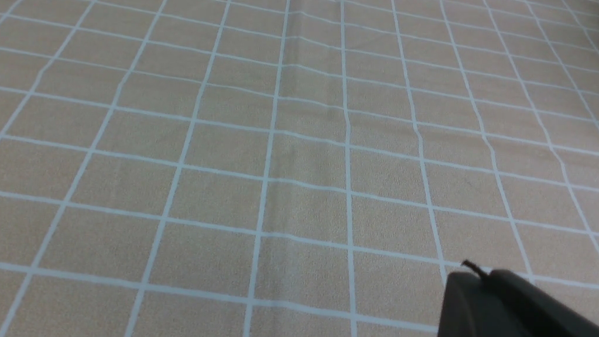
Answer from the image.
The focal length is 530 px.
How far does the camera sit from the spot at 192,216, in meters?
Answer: About 0.262 meters
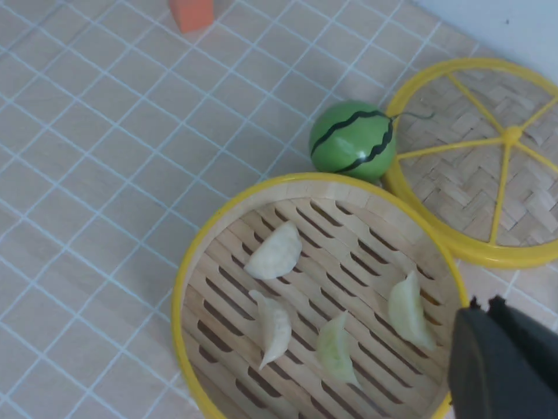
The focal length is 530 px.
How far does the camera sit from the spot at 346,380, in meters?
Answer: About 0.390 meters
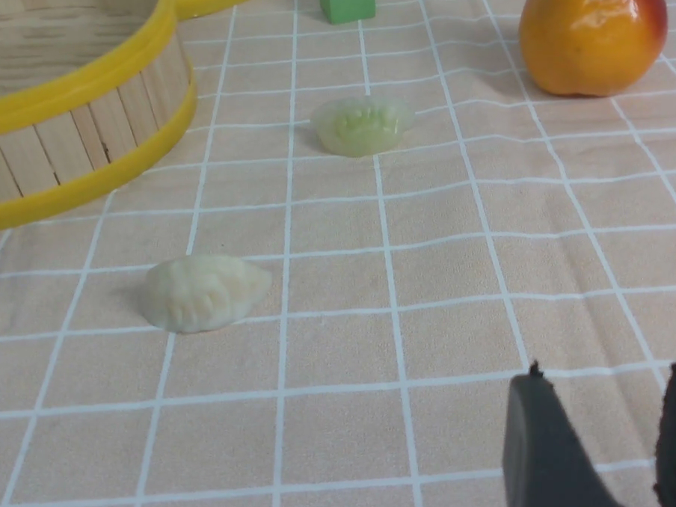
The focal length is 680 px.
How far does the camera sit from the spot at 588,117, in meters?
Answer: About 0.388 meters
